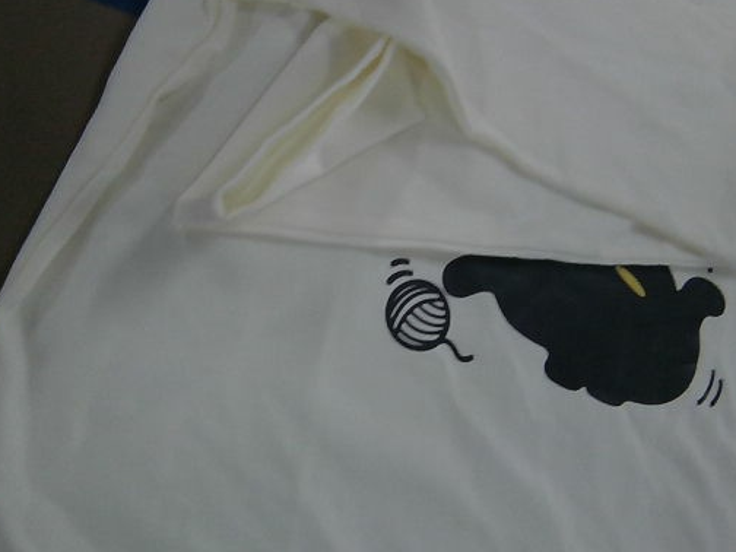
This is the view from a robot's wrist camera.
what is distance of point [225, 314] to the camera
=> approx. 0.26 metres
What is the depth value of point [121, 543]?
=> approx. 0.24 metres
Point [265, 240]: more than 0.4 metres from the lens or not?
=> nope
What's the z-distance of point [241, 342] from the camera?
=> approx. 0.26 metres
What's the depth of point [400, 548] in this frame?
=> approx. 0.28 metres
